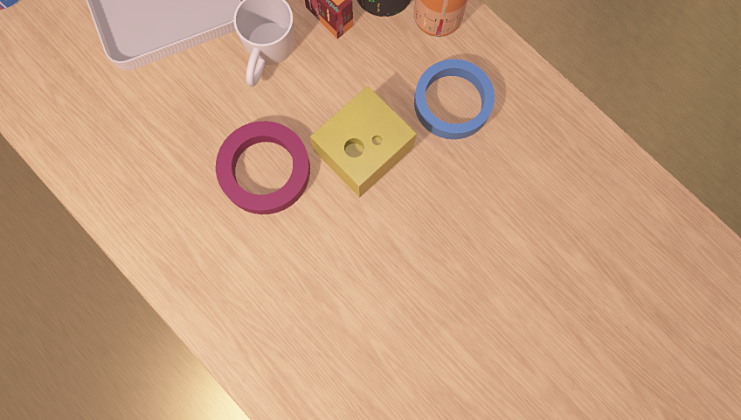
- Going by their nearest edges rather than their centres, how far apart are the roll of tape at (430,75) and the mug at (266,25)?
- 169 millimetres.
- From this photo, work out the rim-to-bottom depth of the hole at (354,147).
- 19 millimetres.
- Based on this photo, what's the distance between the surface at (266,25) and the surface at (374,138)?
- 230 millimetres.
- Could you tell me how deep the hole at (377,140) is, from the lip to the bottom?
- 7 millimetres.
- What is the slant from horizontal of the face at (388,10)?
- 85 degrees.
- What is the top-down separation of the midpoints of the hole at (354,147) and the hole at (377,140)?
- 29 millimetres.
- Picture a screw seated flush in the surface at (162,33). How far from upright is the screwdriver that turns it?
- 0 degrees.
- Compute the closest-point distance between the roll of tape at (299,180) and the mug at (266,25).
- 45 millimetres.
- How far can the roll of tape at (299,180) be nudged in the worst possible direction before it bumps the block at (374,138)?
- 9 millimetres.
